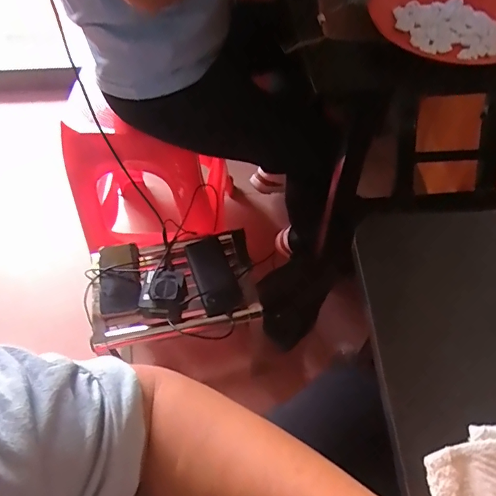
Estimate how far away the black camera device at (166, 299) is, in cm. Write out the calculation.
Opposite edges: (162, 269), (162, 319)
True size ≈ 9.1 cm
Size in the image = 319 - 269 = 50 px
Focal length ≈ 440 px
Depth = focal length × true size / size in the image = 440 × 9.1 / 50 = 80.1 cm
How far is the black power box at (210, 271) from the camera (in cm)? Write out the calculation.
Opposite edges: (199, 240), (229, 314)
True size ≈ 15.2 cm
Size in the image = √((229 - 199)² + (314 - 240)²) = 80 px
Depth = focal length × true size / size in the image = 440 × 15.2 / 80 = 83.6 cm
